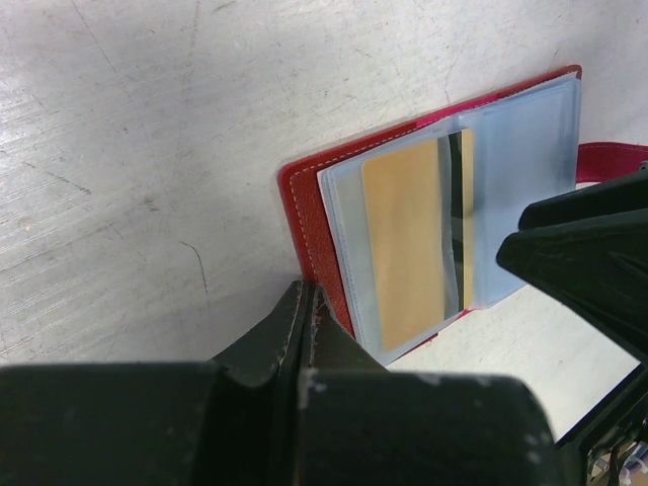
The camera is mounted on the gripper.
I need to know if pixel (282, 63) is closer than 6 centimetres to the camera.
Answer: no
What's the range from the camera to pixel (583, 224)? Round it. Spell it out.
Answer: thirteen centimetres
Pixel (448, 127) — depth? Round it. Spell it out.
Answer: sixteen centimetres
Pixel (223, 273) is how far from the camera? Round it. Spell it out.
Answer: fourteen centimetres
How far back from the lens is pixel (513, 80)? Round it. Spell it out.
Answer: seventeen centimetres
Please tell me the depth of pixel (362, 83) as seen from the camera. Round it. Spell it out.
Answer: fourteen centimetres
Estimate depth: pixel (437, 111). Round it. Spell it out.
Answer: sixteen centimetres
